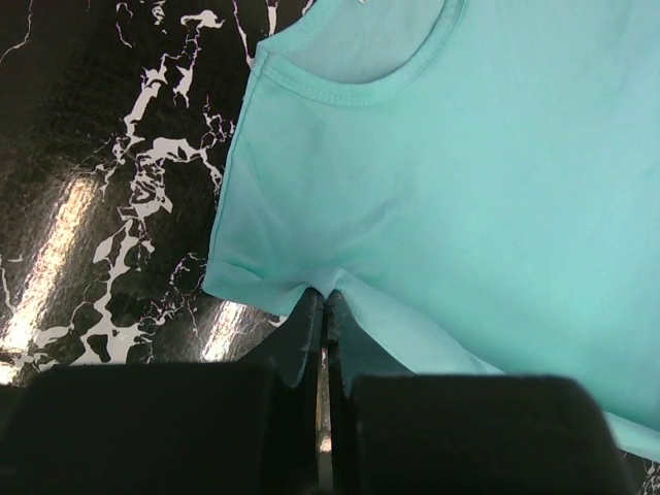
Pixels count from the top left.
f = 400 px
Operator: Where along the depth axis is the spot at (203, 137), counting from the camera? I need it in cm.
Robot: 23.5 cm
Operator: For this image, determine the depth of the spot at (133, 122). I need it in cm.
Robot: 22.0 cm
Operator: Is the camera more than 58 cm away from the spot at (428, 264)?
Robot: nope
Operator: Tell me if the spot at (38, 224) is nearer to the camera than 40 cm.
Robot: yep
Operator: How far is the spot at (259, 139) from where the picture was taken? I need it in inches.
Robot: 9.7 in
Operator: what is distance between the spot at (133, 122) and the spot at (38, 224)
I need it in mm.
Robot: 73 mm
